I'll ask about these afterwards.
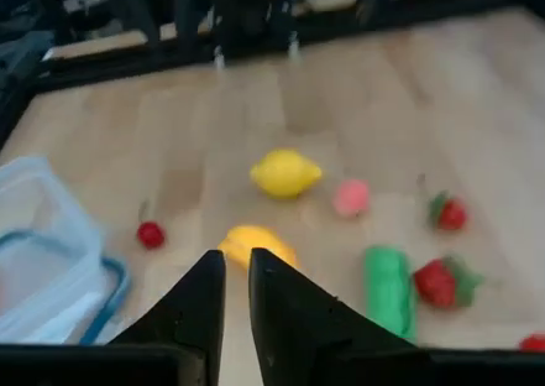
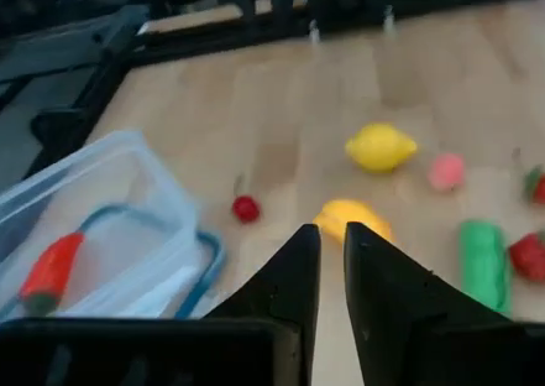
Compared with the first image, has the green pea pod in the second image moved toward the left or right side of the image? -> right
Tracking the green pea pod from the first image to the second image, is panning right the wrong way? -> no
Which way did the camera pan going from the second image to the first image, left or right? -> right
